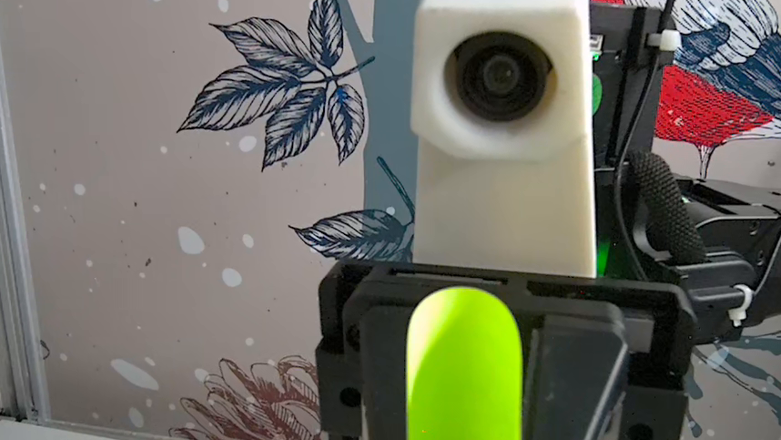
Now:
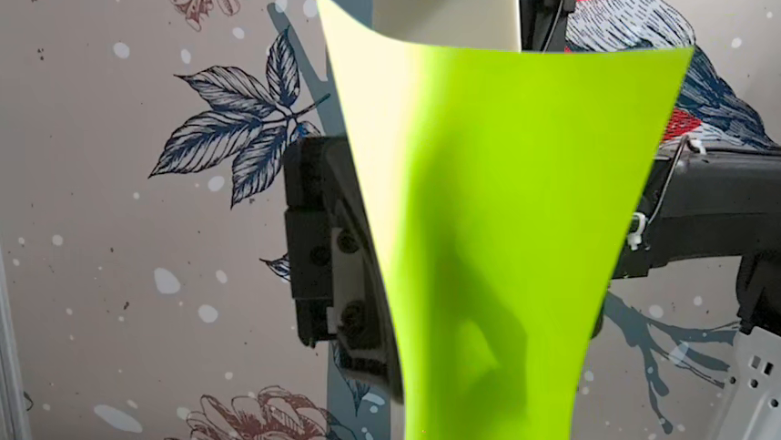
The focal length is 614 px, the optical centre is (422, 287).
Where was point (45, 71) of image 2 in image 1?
[72, 9]
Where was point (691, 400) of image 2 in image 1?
[725, 406]
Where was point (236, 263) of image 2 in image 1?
[263, 228]
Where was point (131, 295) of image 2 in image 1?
[154, 252]
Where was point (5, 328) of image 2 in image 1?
[24, 275]
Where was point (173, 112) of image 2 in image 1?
[206, 64]
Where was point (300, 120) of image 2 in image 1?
[342, 83]
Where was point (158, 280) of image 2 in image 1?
[182, 239]
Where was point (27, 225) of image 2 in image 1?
[49, 171]
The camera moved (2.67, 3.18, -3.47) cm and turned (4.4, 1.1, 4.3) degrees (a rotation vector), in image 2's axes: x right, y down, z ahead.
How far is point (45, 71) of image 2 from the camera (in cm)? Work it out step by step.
Same point in image 1: (72, 9)
Lens distortion: small, but non-square pixels can throw off triangulation
Depth ≈ 67.6 cm
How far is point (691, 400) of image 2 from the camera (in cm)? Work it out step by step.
Same point in image 1: (725, 406)
Lens distortion: small
With the camera's turn undone = (725, 406) rotated by (-4.4, -1.1, -4.3) degrees = (725, 431)
Parallax in x = 725 - 691 = 34 px
Pixels from centre = 725 - 422 = 303 px
Depth = (focal length × move right - pixels from centre × move ahead) / parallax = (614 × 2.67 - 303 × (-3.47)) / 34 = (1639.38 - (-1051.41)) / 34 = 2690.79 / 34 = 79.1 cm
